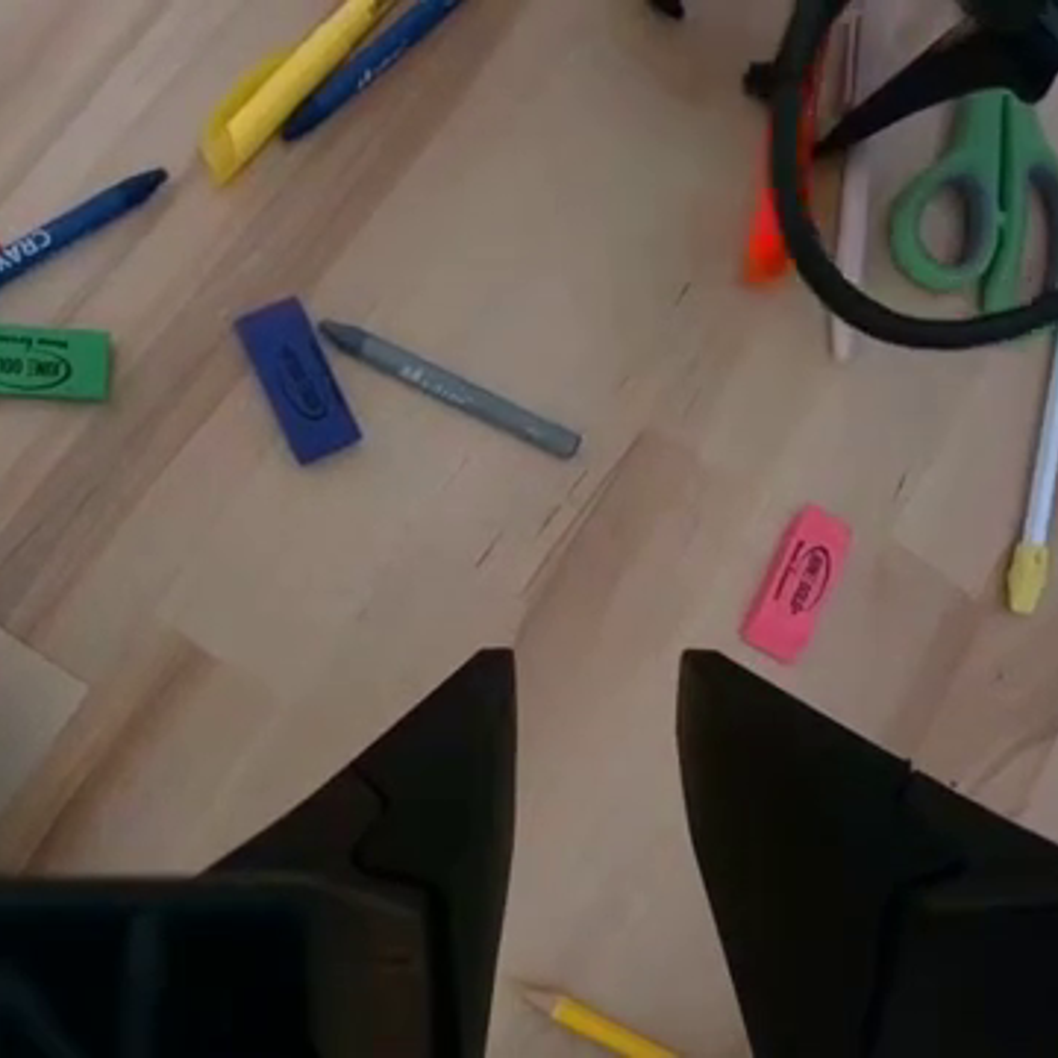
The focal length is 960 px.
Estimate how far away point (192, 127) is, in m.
0.29
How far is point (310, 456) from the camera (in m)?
0.28
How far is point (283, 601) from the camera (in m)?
0.28
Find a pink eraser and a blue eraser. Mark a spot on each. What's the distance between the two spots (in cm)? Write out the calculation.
Pink eraser: at (803, 571), depth ≈ 31.6 cm
Blue eraser: at (274, 327), depth ≈ 28.6 cm
Difference across the image ≈ 18.4 cm
Depth difference = 31.6 − 28.6 = 3.0 cm
Distance = √(difference across the image² + depth difference²) = √(18.4² + 3.0²) = 18.6 cm
